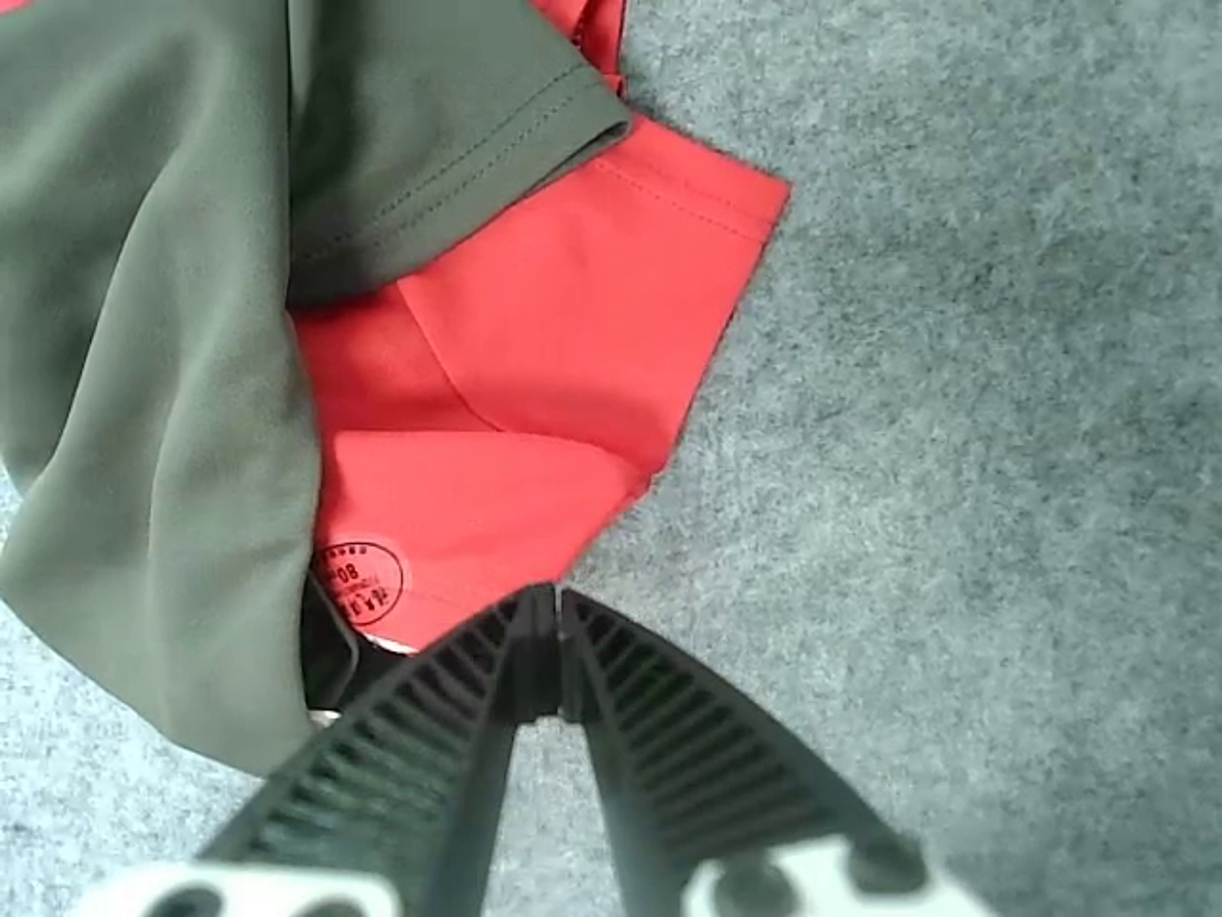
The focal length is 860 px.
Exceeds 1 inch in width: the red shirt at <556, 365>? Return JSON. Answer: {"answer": true}
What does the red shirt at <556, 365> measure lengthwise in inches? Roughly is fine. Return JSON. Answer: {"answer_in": 5}
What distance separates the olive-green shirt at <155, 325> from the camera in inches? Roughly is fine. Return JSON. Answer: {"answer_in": 8}
